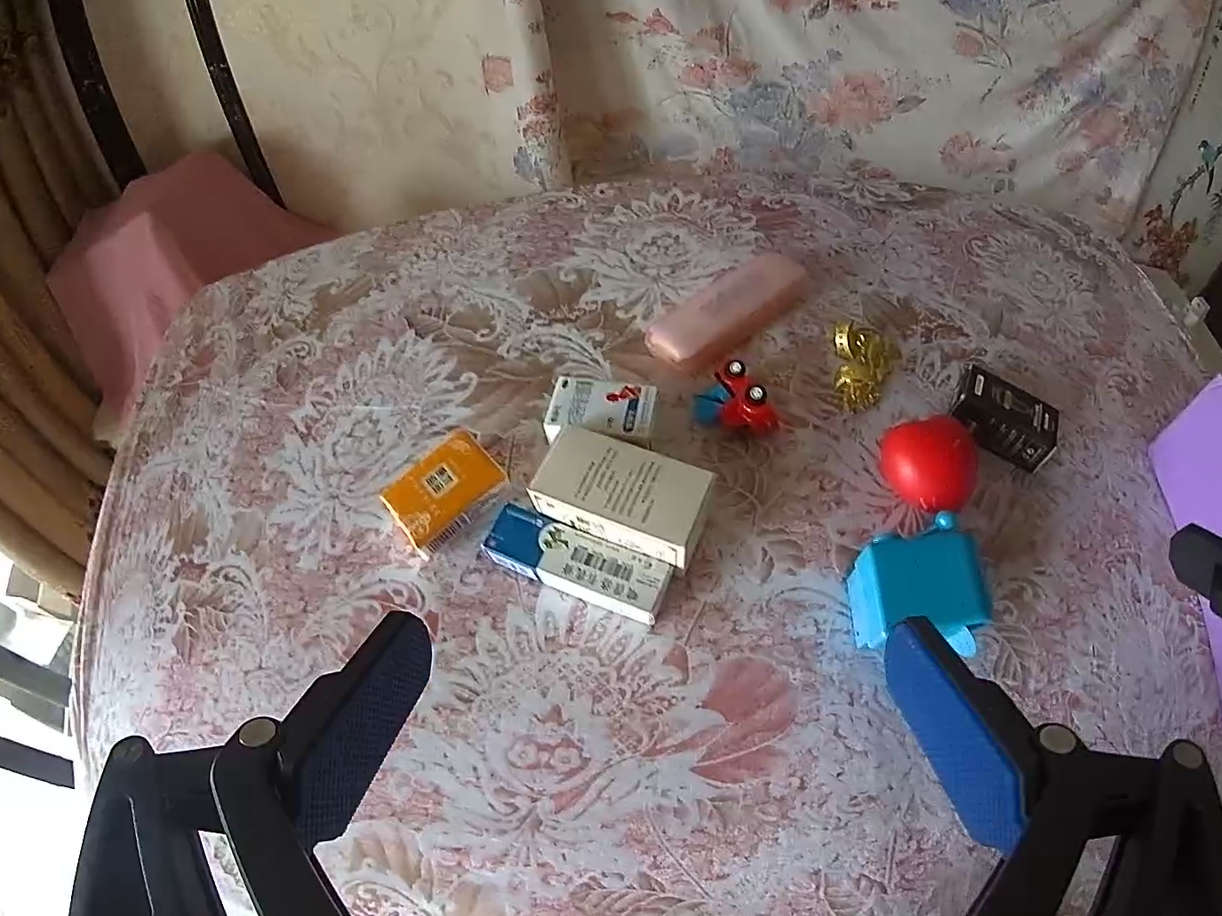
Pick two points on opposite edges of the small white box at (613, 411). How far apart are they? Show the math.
True size ≈ 7.0 cm
Endpoints: (546, 410), (653, 412)
Size in pixels = sqrt((653 - 546)^2 + (412 - 410)^2) = 107 px
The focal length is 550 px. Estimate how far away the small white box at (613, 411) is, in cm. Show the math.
Depth = focal length * true size / size in pixels = 550 * 7.0 / 107 = 36.0 cm
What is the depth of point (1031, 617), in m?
0.295
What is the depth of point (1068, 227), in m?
0.549
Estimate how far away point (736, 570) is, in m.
0.330
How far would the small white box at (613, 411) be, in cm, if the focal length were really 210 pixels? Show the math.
Depth = focal length * true size / size in pixels = 210 * 7.0 / 107 = 13.7 cm
